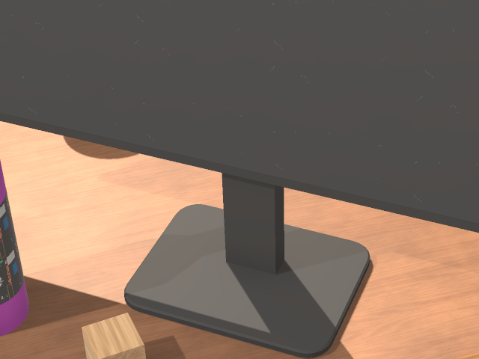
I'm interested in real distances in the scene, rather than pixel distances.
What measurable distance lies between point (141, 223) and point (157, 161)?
0.367ft

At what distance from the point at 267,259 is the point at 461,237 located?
0.714 ft

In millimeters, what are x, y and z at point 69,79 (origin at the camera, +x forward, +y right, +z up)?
(1089, -164, 96)

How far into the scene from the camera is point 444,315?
1.116 m

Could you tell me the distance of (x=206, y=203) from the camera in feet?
4.139

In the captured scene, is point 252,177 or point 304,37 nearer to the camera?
point 304,37

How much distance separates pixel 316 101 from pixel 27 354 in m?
0.375

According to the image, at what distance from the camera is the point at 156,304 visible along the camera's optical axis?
44.26 inches

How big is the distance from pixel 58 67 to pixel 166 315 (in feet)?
0.864

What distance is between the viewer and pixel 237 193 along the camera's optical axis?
3.629ft

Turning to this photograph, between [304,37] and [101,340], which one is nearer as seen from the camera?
[304,37]

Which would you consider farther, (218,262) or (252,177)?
(218,262)

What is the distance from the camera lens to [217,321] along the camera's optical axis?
1.103m

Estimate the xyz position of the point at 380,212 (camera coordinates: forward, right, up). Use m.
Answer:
(1.242, 0.155, -0.036)

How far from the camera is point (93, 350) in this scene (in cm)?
103.0

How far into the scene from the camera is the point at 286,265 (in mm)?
1164

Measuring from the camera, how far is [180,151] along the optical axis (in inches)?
42.85
